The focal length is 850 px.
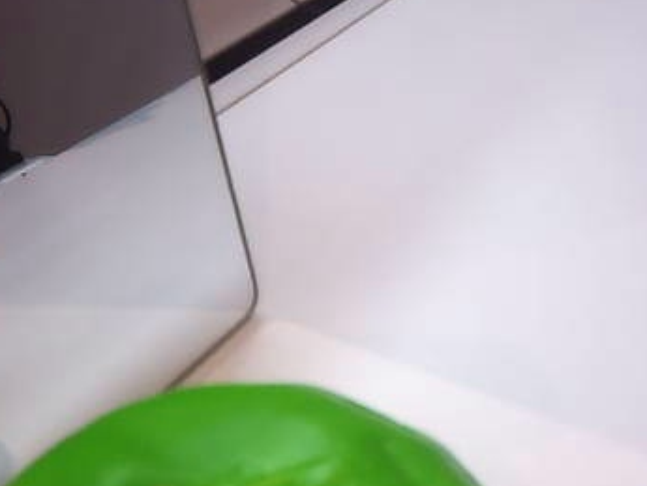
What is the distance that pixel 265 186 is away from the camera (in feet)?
0.882

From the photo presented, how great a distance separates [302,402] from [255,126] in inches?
7.81

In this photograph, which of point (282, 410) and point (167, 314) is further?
point (167, 314)

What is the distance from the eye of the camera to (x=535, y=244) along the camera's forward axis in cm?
25.3

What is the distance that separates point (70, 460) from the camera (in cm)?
10.2

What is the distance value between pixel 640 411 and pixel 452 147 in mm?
122

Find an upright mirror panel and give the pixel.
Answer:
(8, 117)

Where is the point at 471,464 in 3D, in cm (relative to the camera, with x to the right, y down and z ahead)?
(3.3, 4.9, 18.6)

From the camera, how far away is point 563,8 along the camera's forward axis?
1.307 feet

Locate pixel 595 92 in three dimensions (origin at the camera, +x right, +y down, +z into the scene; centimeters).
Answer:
(10.5, -5.7, 33.4)

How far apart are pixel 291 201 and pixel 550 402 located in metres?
0.102

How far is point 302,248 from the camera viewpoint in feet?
0.804

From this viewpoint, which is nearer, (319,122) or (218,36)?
(319,122)

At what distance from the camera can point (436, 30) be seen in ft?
1.216

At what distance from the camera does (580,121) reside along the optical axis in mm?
316

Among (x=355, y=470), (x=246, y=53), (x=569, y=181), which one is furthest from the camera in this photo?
(x=246, y=53)

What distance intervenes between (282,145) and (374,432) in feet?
0.635

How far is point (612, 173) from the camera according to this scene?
288mm
